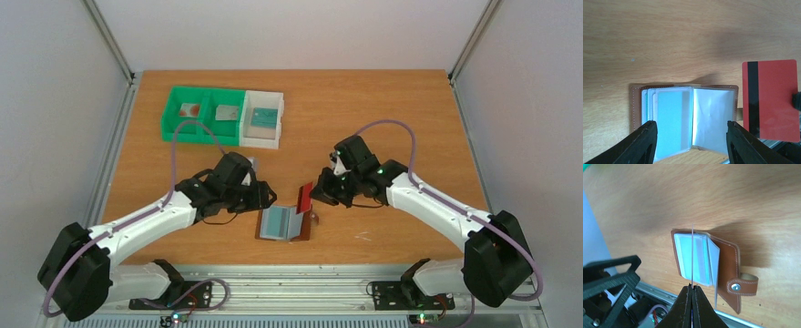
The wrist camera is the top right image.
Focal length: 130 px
Depth reading at the red credit card seen at (772, 99)? (Unit: mm)

~141 millimetres.

Tell me if the spot at pixel (678, 119) is nearer to the camera than 80 millimetres. True or false?

False.

how far the red credit card seen at (772, 99) from the open card holder seen at (685, 116)
(Unit: mm)

~110 millimetres.

What's the z-distance of the open card holder seen at (685, 116) from the camera? (Unit: mm)

~188 millimetres.

How far off is the spot at pixel (637, 90) from whoever took this picture? (Unit: mm)

~165 millimetres.

Would the spot at pixel (753, 12) be more than 700 millimetres from the camera in this shot? True or false?

False.

How far does the camera sit from the spot at pixel (737, 22)? (Unit: mm)

~252 millimetres.

